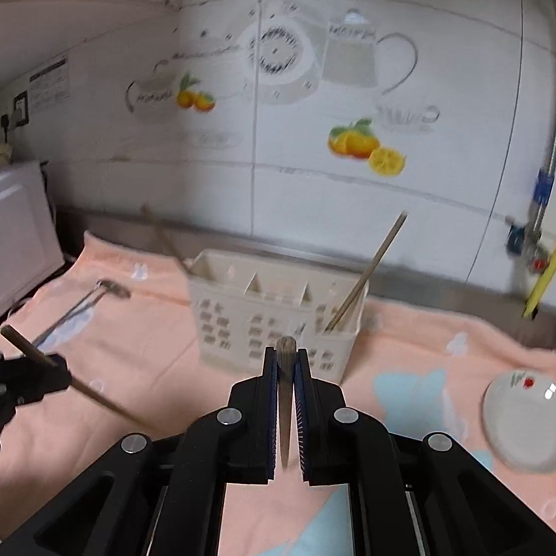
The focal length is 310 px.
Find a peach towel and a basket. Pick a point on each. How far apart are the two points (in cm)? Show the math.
Peach towel: pixel (421, 369), depth ~ 40.0 cm
Basket: pixel (247, 302), depth ~ 30.5 cm
Gap across the image ~ 26.2 cm
Depth gap = 40.0 - 30.5 = 9.5 cm
Straight-line distance = sqrt(gap across the image**2 + depth gap**2) = sqrt(26.2**2 + 9.5**2) = 27.9 cm
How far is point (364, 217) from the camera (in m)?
0.393
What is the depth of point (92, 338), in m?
0.401
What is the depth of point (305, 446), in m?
0.073
